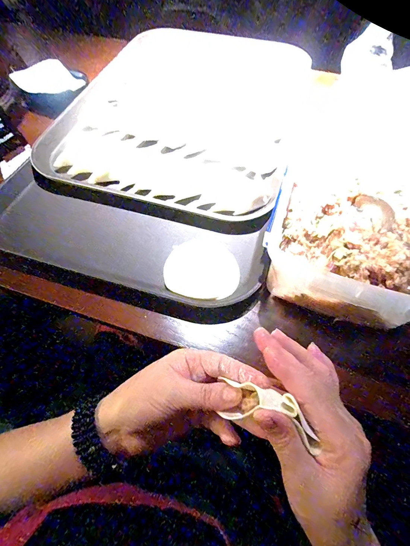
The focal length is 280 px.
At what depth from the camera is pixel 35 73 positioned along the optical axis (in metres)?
0.530

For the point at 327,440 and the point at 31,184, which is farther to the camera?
the point at 31,184

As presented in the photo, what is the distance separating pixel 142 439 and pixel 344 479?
14.4 centimetres

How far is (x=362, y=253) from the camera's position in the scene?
0.291 m

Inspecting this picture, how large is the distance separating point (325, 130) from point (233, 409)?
1.483ft

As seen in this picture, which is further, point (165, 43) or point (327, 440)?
point (165, 43)

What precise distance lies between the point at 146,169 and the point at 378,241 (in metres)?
0.322

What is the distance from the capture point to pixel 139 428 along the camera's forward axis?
21.5 cm

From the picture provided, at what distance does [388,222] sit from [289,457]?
0.259 metres

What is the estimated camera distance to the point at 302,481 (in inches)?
7.19

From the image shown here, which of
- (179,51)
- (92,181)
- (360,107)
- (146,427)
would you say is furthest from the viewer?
(179,51)

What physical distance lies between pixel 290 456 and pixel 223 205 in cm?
29.1

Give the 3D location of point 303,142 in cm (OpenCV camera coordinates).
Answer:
(15.9, -21.1, 44.4)

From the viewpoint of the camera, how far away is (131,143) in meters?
0.450

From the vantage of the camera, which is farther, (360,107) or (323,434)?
(360,107)

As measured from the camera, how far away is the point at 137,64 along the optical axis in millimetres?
551

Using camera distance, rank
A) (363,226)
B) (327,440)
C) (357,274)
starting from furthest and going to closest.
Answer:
(363,226) → (357,274) → (327,440)

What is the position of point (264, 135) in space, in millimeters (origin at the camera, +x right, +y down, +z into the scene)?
(100, -230, 460)

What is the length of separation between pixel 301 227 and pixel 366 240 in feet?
0.226

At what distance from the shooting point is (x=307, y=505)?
0.184m

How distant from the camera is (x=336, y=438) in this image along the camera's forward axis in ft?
0.577

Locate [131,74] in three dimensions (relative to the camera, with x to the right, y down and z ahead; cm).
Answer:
(-14.2, -38.5, 53.4)

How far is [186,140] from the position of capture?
0.450 m
